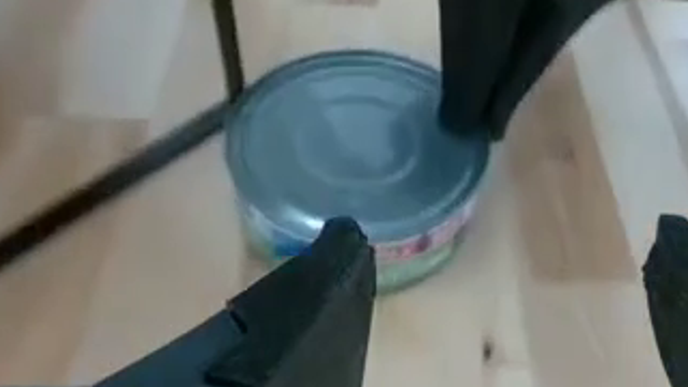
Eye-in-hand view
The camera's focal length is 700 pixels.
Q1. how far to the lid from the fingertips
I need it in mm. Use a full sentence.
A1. From the fingertips, the distance to the lid comes to 121 millimeters.

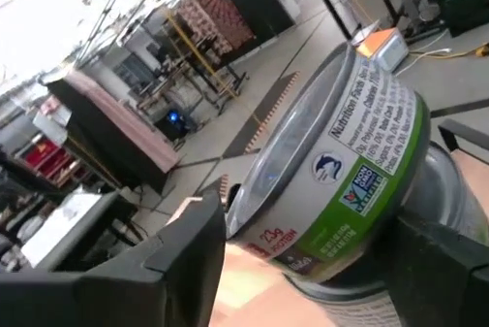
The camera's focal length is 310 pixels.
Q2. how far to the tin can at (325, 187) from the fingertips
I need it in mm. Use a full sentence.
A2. From the fingertips, the distance to the tin can at (325, 187) comes to 28 millimeters.

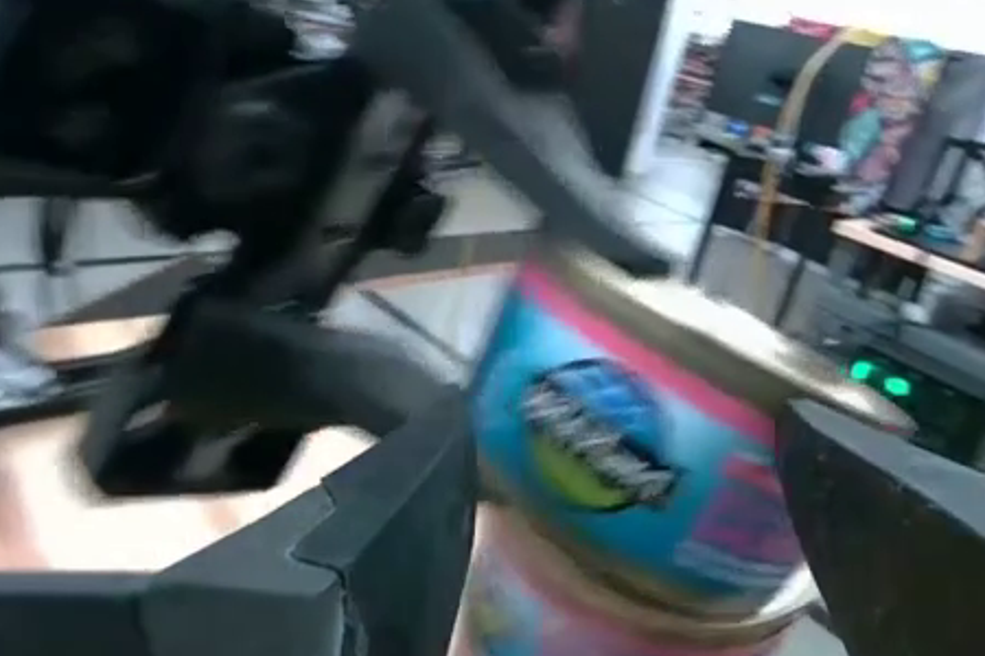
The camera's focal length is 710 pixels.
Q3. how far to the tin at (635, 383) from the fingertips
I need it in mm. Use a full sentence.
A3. From the fingertips, the distance to the tin at (635, 383) comes to 8 millimeters.

